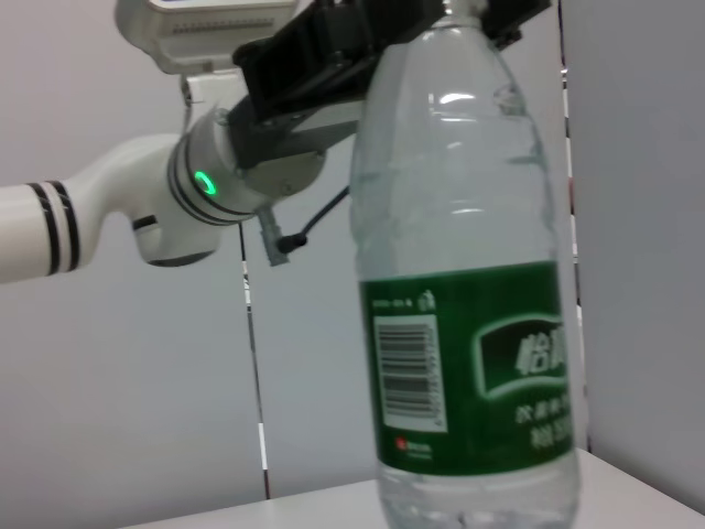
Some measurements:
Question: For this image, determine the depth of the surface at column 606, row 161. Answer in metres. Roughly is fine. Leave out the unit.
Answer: 0.74

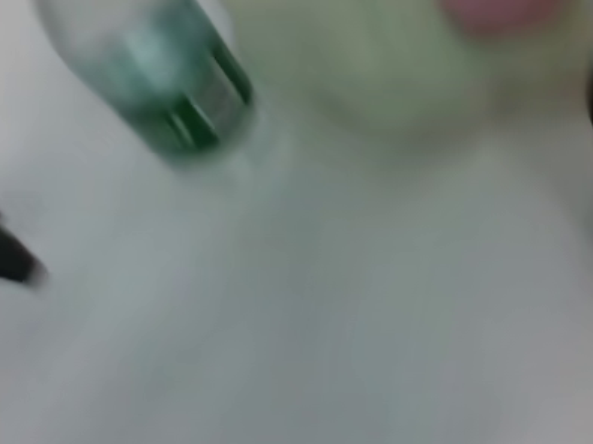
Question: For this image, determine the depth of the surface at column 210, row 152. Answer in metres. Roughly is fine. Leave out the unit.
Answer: 0.44

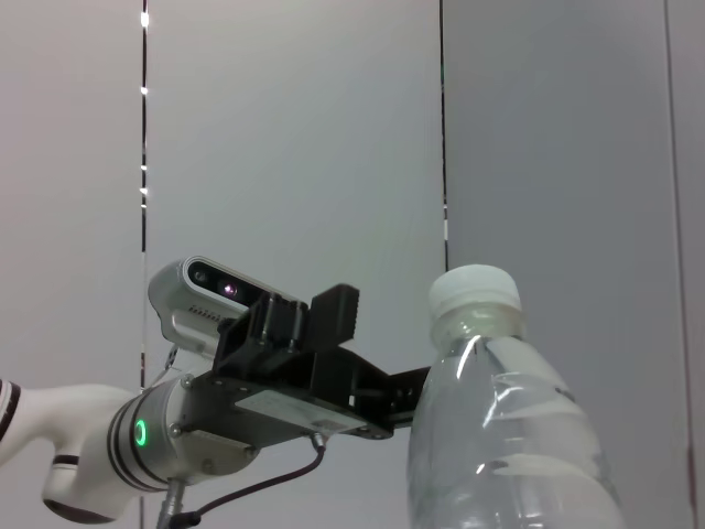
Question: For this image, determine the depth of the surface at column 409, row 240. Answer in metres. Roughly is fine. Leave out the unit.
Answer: 0.91

